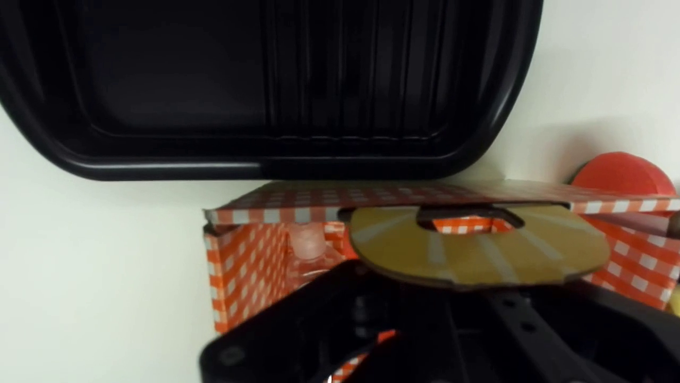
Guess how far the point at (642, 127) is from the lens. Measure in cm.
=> 23.5
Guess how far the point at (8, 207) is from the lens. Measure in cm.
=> 23.3
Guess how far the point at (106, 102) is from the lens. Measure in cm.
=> 21.3
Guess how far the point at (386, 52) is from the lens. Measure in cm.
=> 20.9
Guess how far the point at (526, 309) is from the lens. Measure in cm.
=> 9.6
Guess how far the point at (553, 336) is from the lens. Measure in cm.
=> 8.5
